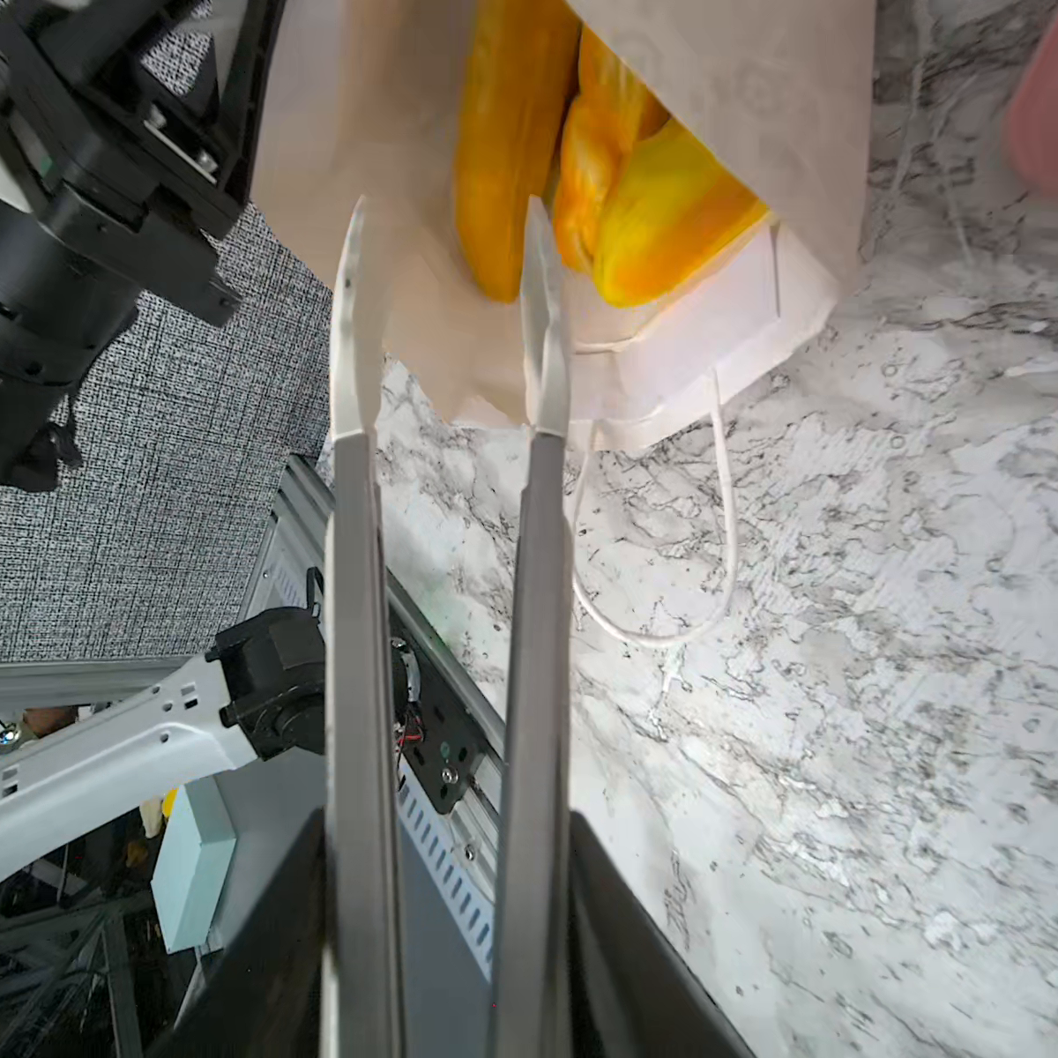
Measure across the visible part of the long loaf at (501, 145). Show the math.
True span ~ 4.3 cm
Opposite edges: (458, 137), (555, 155)
Span in the image = sqrt((555 - 458)**2 + (155 - 137)**2) = 99 px
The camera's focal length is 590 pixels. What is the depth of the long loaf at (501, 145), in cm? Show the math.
Distance = focal length * true span / span in the image = 590 * 4.3 / 99 = 25.6 cm
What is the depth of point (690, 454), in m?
0.331
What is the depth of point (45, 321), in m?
0.189
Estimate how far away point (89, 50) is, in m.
0.153
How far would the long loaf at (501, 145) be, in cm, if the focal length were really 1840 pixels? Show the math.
Distance = focal length * true span / span in the image = 1840 * 4.3 / 99 = 79.9 cm
